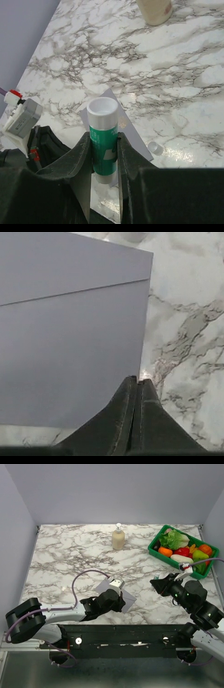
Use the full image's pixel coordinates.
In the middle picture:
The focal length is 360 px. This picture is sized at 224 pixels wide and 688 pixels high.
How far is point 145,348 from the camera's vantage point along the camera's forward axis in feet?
0.724

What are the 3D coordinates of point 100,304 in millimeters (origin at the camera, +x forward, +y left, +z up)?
(214, 6, 23)

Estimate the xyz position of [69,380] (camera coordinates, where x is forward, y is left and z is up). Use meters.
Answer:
(0.205, 0.023, -0.021)

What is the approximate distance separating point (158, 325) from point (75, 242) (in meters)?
0.070

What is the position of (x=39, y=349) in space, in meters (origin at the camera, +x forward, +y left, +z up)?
(0.202, 0.039, -0.003)

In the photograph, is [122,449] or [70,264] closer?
[122,449]

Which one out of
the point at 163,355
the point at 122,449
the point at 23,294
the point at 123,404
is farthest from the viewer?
the point at 163,355

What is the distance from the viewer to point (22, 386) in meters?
0.198

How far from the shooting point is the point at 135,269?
221 mm

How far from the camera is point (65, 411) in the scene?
0.669 feet

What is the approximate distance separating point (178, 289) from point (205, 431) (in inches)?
3.74

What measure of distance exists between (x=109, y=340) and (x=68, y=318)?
0.028 m

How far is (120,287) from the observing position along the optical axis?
8.58 inches

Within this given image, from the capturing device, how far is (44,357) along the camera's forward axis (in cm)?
20.2

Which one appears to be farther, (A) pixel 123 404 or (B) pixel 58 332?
(B) pixel 58 332

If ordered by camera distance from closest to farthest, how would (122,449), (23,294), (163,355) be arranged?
(122,449), (23,294), (163,355)

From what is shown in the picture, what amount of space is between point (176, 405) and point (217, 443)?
4.0cm

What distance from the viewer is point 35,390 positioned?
0.200m

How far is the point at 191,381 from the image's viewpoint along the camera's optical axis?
228mm

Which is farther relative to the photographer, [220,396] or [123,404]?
[220,396]

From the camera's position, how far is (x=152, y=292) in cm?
22.4

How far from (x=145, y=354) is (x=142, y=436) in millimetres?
137
